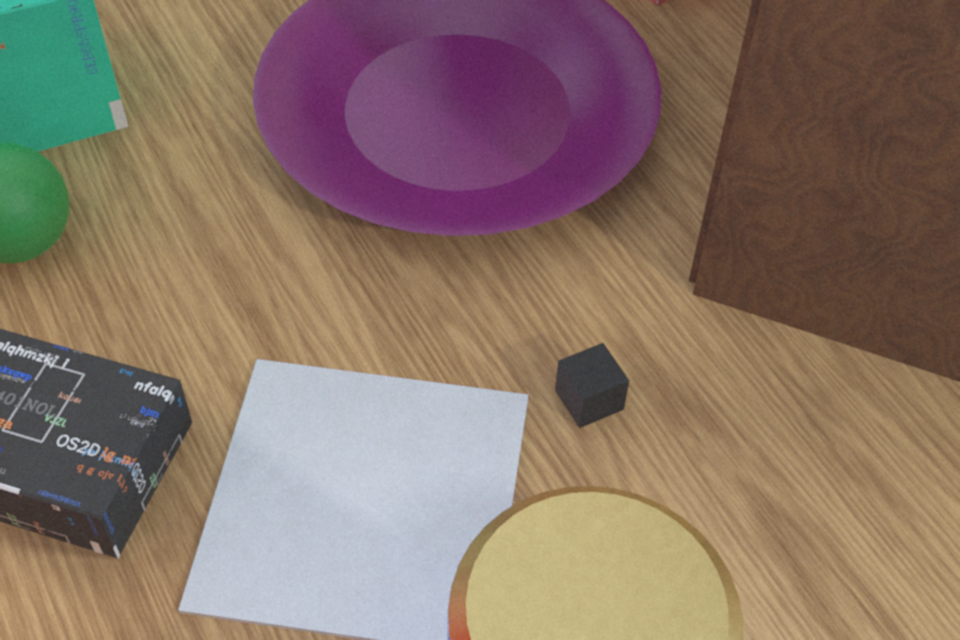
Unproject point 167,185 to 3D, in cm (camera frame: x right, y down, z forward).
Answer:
(-12.7, -5.5, 52.8)

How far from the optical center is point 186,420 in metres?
0.451

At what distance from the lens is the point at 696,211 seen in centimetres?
52.5

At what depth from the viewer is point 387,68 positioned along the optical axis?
22.36 inches

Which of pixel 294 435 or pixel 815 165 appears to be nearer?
pixel 815 165

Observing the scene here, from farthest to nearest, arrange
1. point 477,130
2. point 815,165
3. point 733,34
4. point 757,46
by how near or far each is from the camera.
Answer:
point 733,34 > point 477,130 > point 815,165 > point 757,46

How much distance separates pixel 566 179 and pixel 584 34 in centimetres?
8.8

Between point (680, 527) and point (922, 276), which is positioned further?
point (922, 276)

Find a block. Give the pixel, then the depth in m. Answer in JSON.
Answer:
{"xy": [591, 385], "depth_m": 0.449}

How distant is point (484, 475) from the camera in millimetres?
445

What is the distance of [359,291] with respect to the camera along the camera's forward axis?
0.496m

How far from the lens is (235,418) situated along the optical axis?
0.460 metres

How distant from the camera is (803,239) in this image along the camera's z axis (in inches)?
17.83

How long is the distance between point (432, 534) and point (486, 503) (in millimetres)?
22

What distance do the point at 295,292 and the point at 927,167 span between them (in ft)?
0.760

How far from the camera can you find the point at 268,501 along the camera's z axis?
1.434ft

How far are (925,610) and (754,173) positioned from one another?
0.154 meters

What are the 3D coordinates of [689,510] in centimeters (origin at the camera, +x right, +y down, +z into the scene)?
(7.1, 6.5, 44.0)
